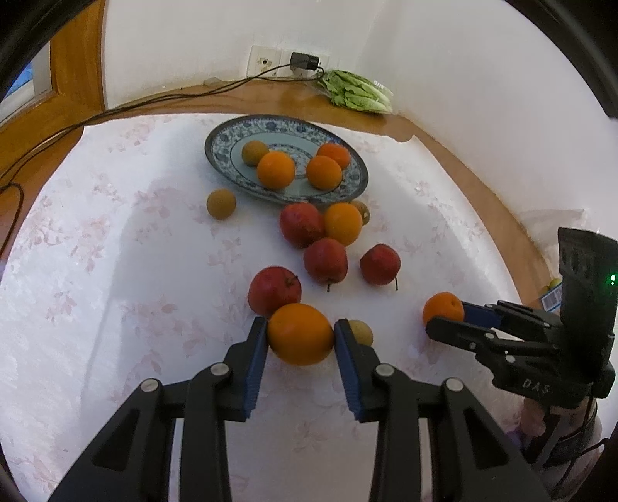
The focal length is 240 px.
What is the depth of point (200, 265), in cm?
15.2
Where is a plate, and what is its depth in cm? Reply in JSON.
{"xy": [220, 133], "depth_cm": 22.2}
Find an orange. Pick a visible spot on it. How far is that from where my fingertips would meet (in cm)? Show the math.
Where the fingertips would meet: at (299, 325), depth ~ 13.1 cm
Orange: at (300, 334), depth ~ 10.4 cm
Forward = object depth - fingertip depth = 10.4 - 13.1 = -2.7 cm
Right of the fingertips ~ 0.1 cm
Down from the fingertips ~ -0.3 cm
Total distance = sqrt(forward**2 + right**2 + down**2) = sqrt((-2.7)**2 + 0.1**2 + (-0.3)**2) = 2.7 cm
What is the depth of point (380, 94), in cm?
44.3
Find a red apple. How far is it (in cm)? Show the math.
Pixel: (273, 290)
Edge pixels: (248, 302), (297, 277)
Size in the image = sqrt((297 - 248)**2 + (302 - 277)**2) = 55 px
Real size ~ 3.2 cm
Distance = focal length * real size / size in the image = 240 * 3.2 / 55 = 14.0 cm
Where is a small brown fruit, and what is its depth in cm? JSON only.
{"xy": [361, 332], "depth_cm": 13.6}
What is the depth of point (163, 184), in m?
0.181
